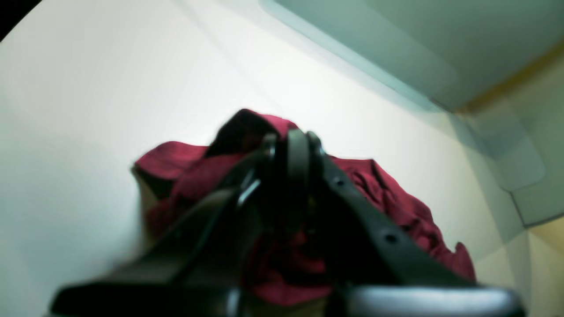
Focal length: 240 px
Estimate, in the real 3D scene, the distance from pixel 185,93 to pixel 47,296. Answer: 24.5 centimetres
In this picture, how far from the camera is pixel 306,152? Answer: 10.3 centimetres
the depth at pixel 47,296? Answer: 17.7 centimetres
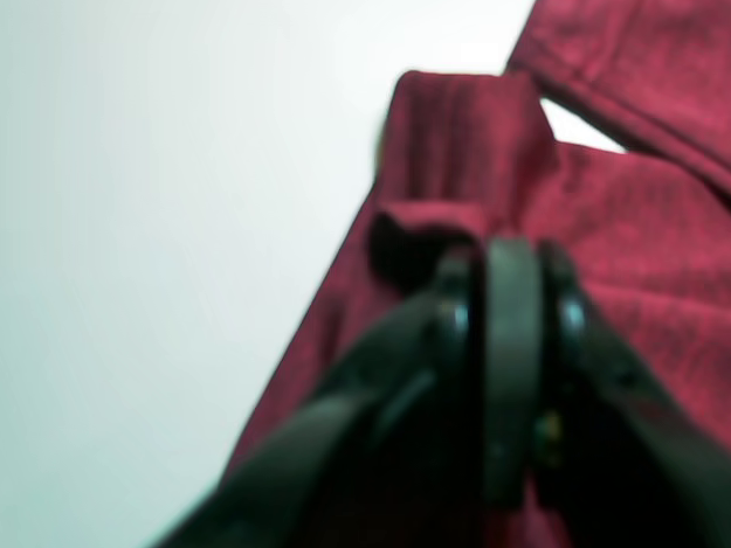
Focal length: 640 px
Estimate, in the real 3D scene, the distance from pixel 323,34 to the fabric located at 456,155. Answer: 4.8 centimetres
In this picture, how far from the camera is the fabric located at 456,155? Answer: 13.8 centimetres
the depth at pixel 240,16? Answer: 16.3 centimetres
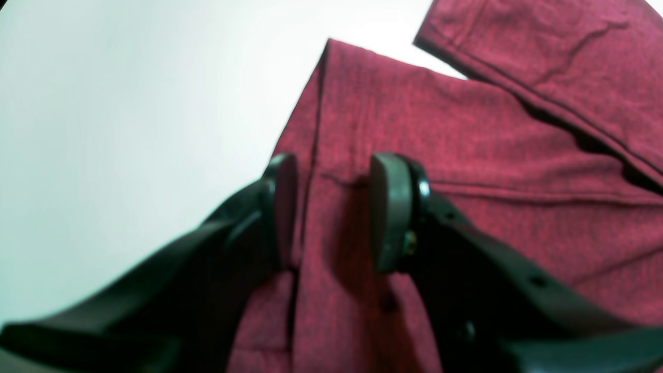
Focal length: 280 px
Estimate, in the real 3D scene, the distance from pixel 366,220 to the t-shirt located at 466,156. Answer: 5.6 centimetres
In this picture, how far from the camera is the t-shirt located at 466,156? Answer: 13.1 centimetres
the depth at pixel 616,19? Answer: 14.6 centimetres
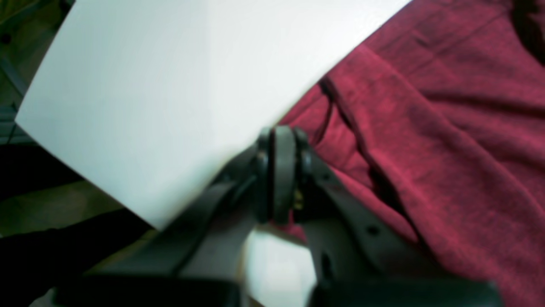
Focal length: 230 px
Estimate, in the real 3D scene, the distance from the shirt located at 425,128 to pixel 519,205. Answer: 7.3 centimetres
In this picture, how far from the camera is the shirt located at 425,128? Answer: 14.0 centimetres
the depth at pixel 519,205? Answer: 13.7 centimetres
